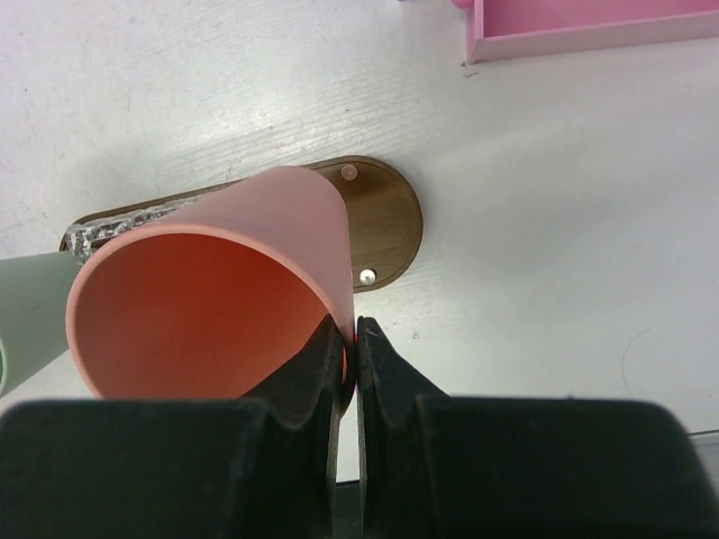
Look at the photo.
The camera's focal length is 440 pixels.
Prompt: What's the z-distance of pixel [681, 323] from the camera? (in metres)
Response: 0.330 m

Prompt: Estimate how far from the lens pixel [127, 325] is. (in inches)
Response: 5.9 in

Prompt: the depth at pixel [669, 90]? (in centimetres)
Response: 29.1 cm

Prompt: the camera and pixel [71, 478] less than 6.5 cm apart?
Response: Yes

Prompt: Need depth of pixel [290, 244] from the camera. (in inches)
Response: 4.8 in

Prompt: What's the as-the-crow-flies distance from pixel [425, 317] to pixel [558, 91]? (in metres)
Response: 0.191 m

